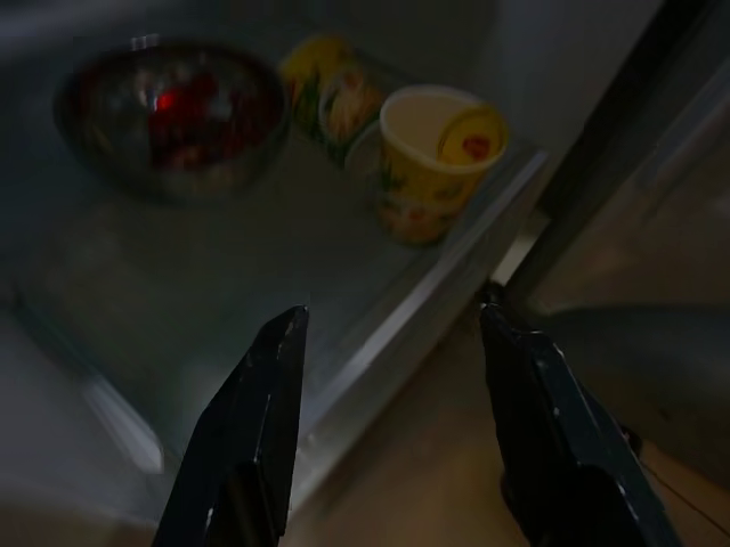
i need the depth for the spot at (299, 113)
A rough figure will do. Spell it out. Thirty-eight centimetres.
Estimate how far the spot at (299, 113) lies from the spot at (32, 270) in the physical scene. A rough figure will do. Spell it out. Twenty-three centimetres.
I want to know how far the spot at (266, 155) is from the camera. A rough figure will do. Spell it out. Thirty-four centimetres.
